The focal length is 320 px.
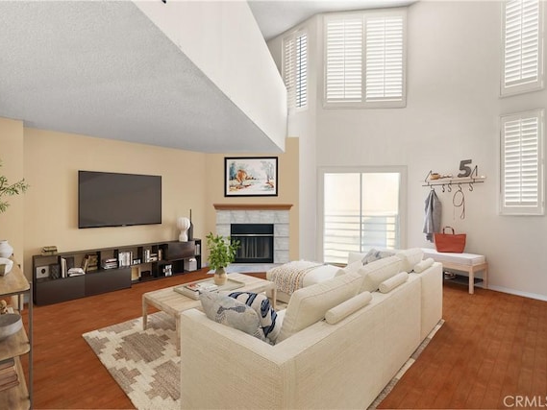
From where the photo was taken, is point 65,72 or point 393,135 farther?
point 393,135

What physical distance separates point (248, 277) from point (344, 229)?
299cm

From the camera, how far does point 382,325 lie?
221 centimetres

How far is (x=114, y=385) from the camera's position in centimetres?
232

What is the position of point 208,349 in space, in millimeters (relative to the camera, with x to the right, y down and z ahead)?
(-367, 812, 1778)

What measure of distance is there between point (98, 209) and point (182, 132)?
1761 millimetres

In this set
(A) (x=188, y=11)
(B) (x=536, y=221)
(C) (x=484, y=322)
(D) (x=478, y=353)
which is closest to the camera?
(A) (x=188, y=11)

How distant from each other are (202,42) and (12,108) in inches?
97.8

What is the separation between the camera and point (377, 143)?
604 cm

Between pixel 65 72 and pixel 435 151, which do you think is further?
pixel 435 151

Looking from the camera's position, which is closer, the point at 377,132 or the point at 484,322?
the point at 484,322

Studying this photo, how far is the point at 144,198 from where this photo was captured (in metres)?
5.33

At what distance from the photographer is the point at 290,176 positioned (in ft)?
20.4

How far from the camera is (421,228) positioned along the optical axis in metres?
5.77

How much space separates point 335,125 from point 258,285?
3853mm

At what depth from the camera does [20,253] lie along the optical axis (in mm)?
3837

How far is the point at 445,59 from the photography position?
18.0 feet

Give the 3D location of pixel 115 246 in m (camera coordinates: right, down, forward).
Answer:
(-2.50, 0.66, 5.02)

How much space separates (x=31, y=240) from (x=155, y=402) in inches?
130

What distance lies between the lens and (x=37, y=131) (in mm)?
4216

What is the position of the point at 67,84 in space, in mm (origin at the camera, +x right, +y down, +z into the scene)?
(-1686, -992, 2583)

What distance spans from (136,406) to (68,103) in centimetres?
277

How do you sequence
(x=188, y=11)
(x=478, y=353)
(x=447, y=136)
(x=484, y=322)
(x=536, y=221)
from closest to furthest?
(x=188, y=11)
(x=478, y=353)
(x=484, y=322)
(x=536, y=221)
(x=447, y=136)
